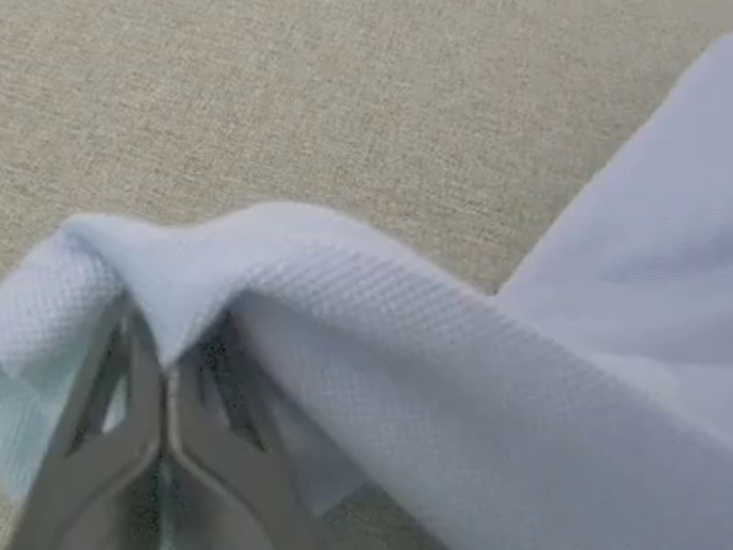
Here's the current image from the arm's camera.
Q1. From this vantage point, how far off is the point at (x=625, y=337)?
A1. Approximately 23.4 cm

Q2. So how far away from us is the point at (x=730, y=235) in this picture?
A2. Approximately 26.3 cm

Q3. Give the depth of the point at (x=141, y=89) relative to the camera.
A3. Approximately 25.8 cm

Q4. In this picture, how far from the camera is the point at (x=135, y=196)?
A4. Approximately 23.0 cm

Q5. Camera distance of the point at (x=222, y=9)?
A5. Approximately 29.5 cm

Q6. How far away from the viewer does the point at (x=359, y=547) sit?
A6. Approximately 19.0 cm

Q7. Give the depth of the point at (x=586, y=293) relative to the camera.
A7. Approximately 24.2 cm

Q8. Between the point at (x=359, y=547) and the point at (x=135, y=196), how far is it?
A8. Approximately 10.6 cm

